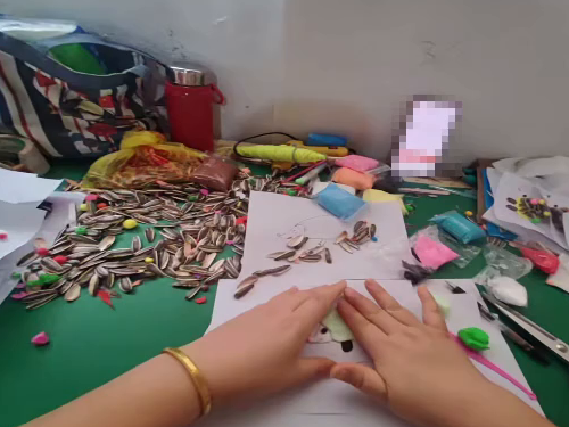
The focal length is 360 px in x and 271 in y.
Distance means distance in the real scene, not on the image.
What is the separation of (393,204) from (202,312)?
0.30 metres

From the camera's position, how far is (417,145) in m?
0.57

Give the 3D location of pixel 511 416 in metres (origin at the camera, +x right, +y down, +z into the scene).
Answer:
(0.167, 0.199, 0.252)

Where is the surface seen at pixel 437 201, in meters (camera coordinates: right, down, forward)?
(0.246, -0.025, 0.551)

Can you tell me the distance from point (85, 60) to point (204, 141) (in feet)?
0.62

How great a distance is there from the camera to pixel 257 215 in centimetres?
45.8

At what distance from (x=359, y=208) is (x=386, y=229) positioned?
0.05 meters

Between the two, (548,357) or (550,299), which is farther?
(550,299)

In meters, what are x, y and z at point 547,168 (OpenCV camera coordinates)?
(0.428, -0.096, 0.530)

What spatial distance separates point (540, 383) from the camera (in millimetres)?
332

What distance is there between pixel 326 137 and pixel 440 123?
7.22 inches

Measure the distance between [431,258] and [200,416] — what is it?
31.0cm

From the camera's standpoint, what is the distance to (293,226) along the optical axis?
18.14 inches

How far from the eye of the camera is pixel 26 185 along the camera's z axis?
17.31 inches

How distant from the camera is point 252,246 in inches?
17.13

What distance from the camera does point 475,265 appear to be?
1.461 ft

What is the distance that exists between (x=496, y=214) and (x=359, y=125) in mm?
292

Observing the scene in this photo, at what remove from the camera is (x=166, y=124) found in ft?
1.92

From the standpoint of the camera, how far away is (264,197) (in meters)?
0.47
